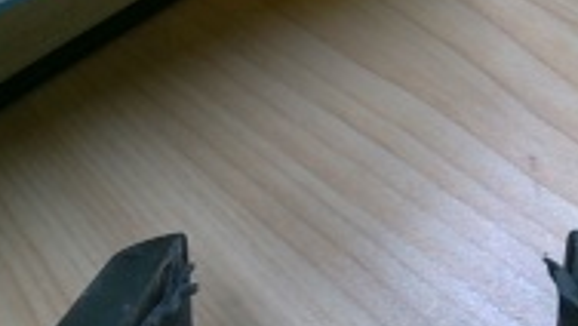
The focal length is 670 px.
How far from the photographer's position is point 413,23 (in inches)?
6.26

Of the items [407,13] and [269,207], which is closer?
[269,207]

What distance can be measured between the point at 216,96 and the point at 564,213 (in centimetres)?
7.6

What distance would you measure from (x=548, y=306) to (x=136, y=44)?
10.6 cm

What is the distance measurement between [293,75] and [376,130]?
0.078ft

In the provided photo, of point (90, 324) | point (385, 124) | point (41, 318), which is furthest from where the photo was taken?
point (385, 124)

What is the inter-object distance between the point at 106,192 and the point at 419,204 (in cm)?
6.3

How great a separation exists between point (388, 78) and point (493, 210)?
0.128ft

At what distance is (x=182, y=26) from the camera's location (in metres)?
0.162

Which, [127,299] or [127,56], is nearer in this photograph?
[127,299]

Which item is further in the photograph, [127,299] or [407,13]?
[407,13]

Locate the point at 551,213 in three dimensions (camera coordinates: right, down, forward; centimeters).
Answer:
(5.1, 1.0, 12.8)

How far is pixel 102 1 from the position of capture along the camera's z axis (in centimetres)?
15.8

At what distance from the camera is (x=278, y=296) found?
121 millimetres

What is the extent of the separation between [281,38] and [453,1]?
4.2 centimetres

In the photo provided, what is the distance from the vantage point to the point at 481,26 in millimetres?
158

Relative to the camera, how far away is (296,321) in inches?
4.64

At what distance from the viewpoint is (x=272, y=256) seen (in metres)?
0.126

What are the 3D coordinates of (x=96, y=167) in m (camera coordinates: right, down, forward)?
(-0.039, 0.001, 0.140)

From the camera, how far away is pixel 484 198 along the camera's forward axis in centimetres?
13.0

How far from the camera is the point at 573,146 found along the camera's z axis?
13.7cm

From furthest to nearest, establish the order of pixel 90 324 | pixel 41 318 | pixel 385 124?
pixel 385 124
pixel 41 318
pixel 90 324

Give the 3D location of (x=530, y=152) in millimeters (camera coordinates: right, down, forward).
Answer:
(50, -2, 136)
